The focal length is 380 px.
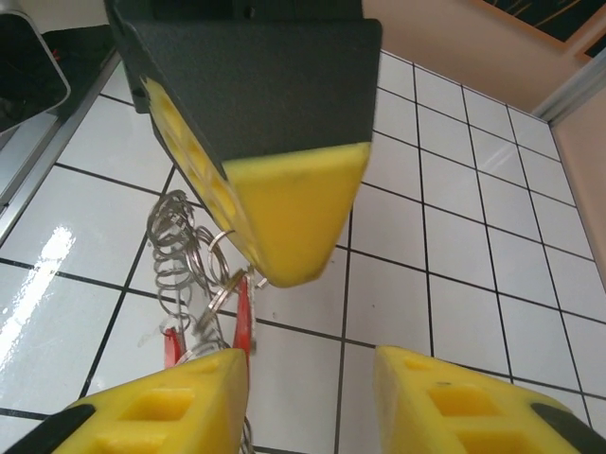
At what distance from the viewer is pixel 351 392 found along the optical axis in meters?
0.334

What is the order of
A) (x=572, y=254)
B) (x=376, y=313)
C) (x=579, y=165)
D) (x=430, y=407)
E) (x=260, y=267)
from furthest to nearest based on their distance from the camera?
(x=579, y=165) → (x=572, y=254) → (x=376, y=313) → (x=260, y=267) → (x=430, y=407)

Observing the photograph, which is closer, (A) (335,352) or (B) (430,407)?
(B) (430,407)

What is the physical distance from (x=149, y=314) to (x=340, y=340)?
0.566ft

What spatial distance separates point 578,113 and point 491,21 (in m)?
0.255

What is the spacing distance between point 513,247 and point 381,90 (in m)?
0.300

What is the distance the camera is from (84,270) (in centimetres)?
30.6

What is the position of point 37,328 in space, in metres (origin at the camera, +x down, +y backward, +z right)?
(0.073, -0.275, -0.197)

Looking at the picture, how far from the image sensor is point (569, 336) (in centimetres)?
46.0

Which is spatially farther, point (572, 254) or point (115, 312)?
point (572, 254)

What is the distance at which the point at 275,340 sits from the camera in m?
0.333

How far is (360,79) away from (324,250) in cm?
4.2

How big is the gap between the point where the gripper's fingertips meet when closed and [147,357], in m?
0.242

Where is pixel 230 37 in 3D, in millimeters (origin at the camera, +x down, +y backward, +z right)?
(-41, -78, -15)

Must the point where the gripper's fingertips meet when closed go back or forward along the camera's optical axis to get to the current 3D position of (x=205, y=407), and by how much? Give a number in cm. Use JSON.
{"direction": "back", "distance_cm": 2.9}

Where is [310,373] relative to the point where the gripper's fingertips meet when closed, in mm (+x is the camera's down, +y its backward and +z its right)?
(91, -236, 4)

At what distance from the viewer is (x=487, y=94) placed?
73.1 centimetres

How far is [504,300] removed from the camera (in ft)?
1.483

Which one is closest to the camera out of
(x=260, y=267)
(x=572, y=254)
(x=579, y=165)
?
(x=260, y=267)

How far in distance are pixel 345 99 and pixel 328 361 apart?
0.296 m

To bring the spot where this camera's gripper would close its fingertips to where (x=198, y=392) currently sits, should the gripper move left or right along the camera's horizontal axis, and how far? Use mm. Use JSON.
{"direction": "left", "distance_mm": 22}

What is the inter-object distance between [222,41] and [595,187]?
753mm

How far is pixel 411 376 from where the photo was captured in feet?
0.240

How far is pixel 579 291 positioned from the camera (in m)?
0.507

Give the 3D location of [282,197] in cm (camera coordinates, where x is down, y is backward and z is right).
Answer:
(-0.7, -8.3, -0.4)

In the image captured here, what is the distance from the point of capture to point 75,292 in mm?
295
